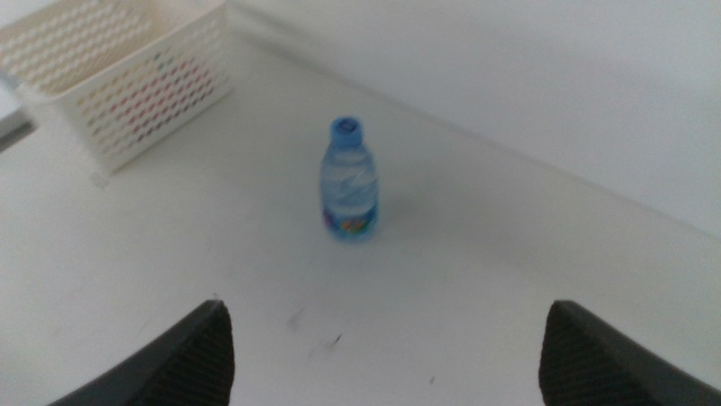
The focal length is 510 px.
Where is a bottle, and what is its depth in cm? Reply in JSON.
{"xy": [349, 178], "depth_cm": 50.4}
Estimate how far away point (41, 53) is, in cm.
66.5
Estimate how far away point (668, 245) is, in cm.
58.8
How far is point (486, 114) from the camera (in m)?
0.677
